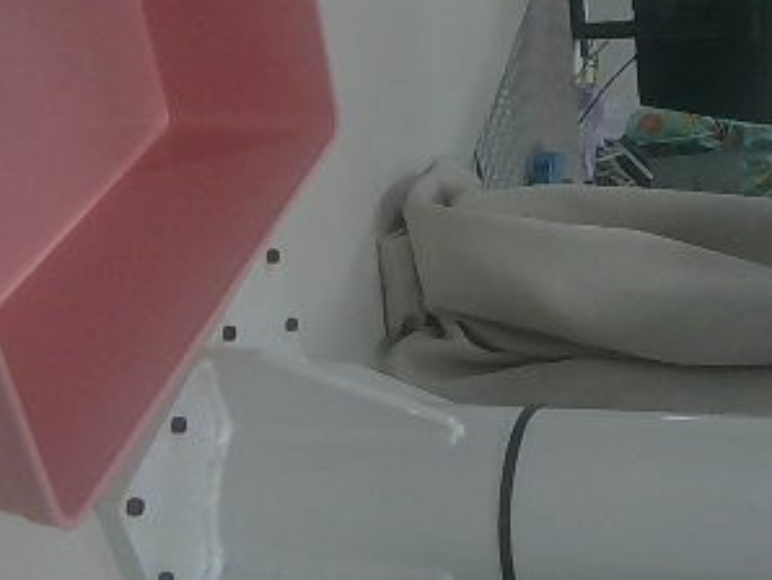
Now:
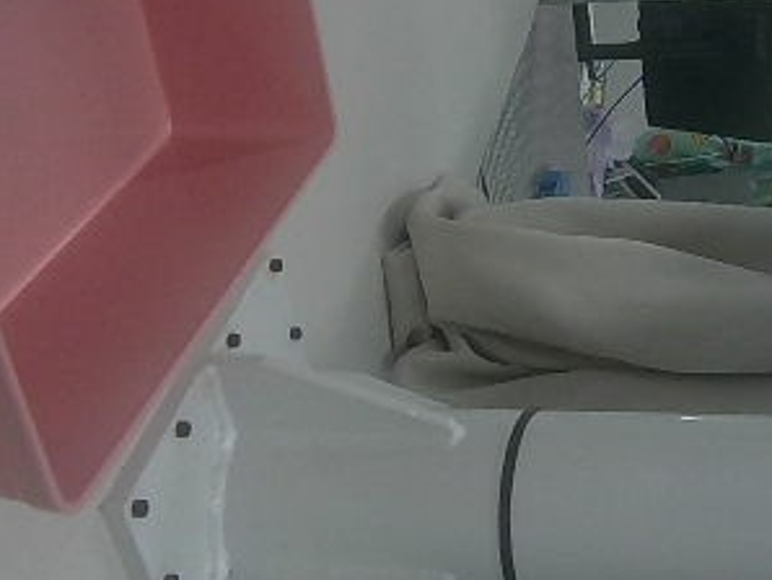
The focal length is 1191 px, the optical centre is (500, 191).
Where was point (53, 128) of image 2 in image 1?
[49, 120]
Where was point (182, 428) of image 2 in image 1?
[178, 424]
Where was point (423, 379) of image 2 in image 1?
[418, 367]
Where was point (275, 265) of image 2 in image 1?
[272, 255]
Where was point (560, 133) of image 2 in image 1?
[555, 114]
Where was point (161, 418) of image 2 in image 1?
[158, 418]
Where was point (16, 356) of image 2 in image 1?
[12, 358]
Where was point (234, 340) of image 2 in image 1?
[230, 333]
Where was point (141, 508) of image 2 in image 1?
[136, 507]
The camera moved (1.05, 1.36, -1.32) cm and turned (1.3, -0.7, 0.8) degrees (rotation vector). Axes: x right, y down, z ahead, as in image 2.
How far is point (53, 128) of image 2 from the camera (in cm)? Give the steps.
In image 1: (49, 120)
Lens distortion: small
Corrected for the turn = (49, 120) rotated by (-1.3, 0.7, -0.8) degrees = (65, 154)
Shift in y = 154 - 128 = 26 px
Pixels from centre = 154 - 191 = -37 px
Depth = (focal length * move down - pixels from centre * move ahead) / shift = (1191 * 1.36 - (-37) * (-1.32)) / 26 = (1619.76 - 48.84) / 26 = 1570.92 / 26 = 60.4 cm
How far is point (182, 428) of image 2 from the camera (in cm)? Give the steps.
In image 1: (178, 424)
Lens distortion: small
Corrected for the turn = (178, 424) rotated by (-1.3, 0.7, -0.8) degrees = (196, 456)
Shift in y = 456 - 428 = 28 px
Pixels from centre = 456 - 191 = 265 px
Depth = (focal length * move down - pixels from centre * move ahead) / shift = (1191 * 1.36 - 265 * (-1.32)) / 28 = (1619.76 - (-349.8)) / 28 = 1969.56 / 28 = 70.3 cm
